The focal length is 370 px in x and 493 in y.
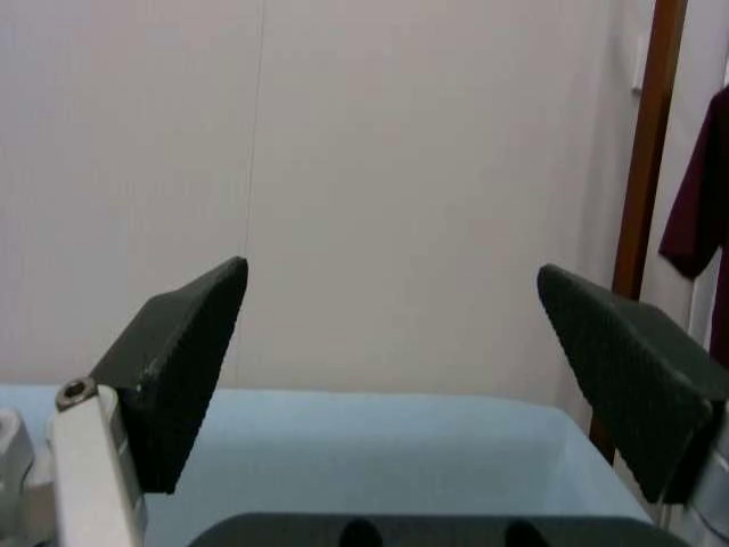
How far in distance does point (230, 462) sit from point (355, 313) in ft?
0.87

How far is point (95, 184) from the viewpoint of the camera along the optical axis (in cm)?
51.1

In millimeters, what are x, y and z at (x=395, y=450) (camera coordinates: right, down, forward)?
(56, 209, 593)

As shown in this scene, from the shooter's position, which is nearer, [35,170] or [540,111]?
[35,170]

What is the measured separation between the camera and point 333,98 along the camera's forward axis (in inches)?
23.58

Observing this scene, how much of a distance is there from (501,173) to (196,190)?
542 mm

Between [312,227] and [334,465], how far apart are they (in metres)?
0.28

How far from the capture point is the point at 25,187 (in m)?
0.49

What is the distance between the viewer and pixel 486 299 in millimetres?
725

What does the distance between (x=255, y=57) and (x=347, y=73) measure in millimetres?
145

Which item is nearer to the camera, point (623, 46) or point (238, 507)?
point (238, 507)

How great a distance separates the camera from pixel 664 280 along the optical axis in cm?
89.5

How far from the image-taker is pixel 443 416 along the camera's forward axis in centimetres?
63.7

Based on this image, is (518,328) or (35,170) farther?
(518,328)

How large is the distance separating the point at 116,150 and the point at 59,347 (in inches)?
8.84

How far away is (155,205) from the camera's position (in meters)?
0.54

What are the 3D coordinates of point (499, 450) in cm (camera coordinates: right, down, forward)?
(24.1, 22.8, 64.3)

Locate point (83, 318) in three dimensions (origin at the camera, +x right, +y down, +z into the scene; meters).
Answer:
(-0.396, 0.045, 0.523)

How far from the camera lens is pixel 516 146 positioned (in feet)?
2.33

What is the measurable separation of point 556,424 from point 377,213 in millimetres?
450

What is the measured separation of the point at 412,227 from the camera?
0.67 m
